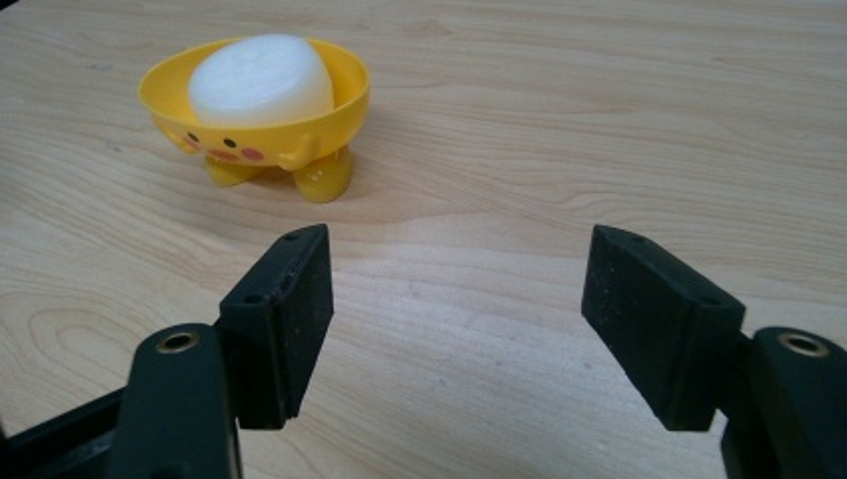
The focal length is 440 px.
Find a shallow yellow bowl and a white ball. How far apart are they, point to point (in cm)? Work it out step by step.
Shallow yellow bowl: pixel (300, 146), depth ≈ 19.4 cm
White ball: pixel (260, 84), depth ≈ 19.2 cm
Gap in the image plane ≈ 3.3 cm
Depth gap = 19.4 - 19.2 = 0.2 cm
Distance = √(gap in the image plane² + depth gap²) = √(3.3² + 0.2²) = 3.3 cm
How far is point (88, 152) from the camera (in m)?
0.29
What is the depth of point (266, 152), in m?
0.20
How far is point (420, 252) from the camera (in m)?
0.20
